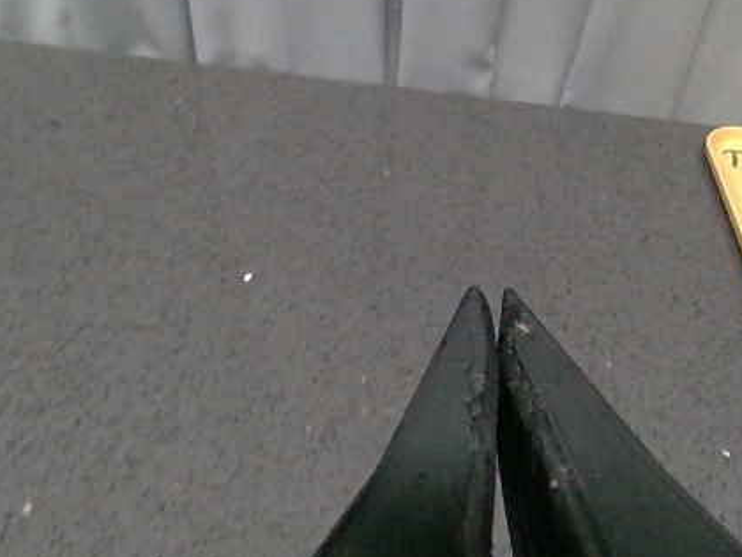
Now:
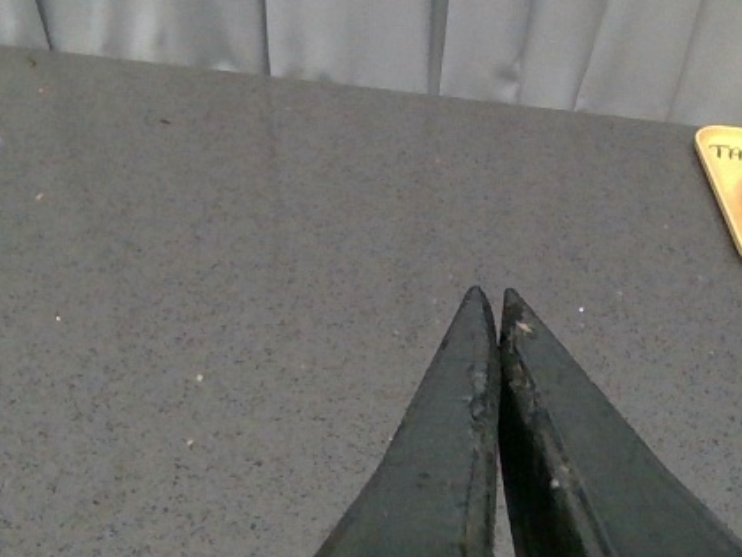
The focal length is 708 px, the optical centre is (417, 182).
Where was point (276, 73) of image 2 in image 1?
[203, 59]
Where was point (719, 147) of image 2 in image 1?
[735, 153]
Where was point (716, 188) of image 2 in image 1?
[731, 209]
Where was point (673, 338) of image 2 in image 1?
[678, 433]
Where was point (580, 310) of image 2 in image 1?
hidden
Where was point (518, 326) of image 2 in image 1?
on the gripper
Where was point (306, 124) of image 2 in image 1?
[231, 126]
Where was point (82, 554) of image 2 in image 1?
out of view
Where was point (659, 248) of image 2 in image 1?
[661, 295]
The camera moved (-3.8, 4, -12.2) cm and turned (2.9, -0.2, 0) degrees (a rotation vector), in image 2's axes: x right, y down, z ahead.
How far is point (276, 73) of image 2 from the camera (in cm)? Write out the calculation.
In image 1: (203, 59)
Lens distortion: small
Corrected for the turn = (203, 59) rotated by (-2.9, 0.2, 0) degrees = (207, 96)
Shift in x = 207 − 276 = -69 px
Pixels from centre = 207 − 417 = -210 px
Depth = (focal length × move right − pixels from centre × move ahead) / shift = (708 × (-3.8) − (-210) × (-12.2)) / (-69) = (-2690.4 − 2562) / (-69) = -5252.4 / (-69) = 76.1 cm
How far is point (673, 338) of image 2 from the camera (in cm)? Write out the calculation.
In image 1: (678, 433)
Lens distortion: small
Corrected for the turn = (678, 433) rotated by (-2.9, 0.2, 0) degrees = (686, 474)
Shift in y = 474 − 338 = 136 px
Pixels from centre = 474 − 182 = 292 px
Depth = (focal length × move down − pixels from centre × move ahead) / shift = (708 × 4 − 292 × (-12.2)) / 136 = (2832 − (-3562.4)) / 136 = 6394.4 / 136 = 47.0 cm
